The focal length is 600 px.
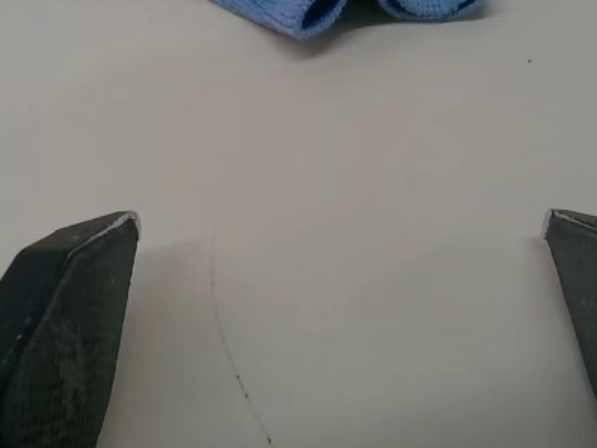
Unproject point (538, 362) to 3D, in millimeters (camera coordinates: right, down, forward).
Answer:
(37, 21, 94)

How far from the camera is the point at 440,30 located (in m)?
0.153

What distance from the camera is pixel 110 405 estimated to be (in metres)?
0.095

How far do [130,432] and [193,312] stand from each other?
0.071 ft

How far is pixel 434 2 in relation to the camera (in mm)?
154

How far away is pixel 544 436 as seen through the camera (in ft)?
0.286

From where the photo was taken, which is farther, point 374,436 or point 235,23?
point 235,23

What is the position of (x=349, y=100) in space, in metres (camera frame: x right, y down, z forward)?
(0.012, -0.029, 0.138)

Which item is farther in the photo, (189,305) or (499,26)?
(499,26)

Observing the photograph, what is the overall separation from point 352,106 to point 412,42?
3.0cm

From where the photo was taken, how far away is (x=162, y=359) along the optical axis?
0.100 metres

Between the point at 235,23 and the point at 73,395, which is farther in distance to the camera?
the point at 235,23

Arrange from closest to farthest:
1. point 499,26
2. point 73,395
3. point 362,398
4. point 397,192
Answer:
point 73,395 < point 362,398 < point 397,192 < point 499,26

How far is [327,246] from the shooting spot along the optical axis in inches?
4.40

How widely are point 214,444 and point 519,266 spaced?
5.9 cm

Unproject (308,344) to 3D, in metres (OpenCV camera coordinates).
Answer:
(0.002, 0.019, 0.100)

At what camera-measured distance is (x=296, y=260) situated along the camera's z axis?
0.362 feet

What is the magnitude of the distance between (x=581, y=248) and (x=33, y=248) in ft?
0.252

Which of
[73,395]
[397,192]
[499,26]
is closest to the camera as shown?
[73,395]

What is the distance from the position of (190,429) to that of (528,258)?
63 millimetres

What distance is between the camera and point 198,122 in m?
0.137

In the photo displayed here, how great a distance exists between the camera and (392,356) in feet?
0.320

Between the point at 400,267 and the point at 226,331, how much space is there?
0.106ft
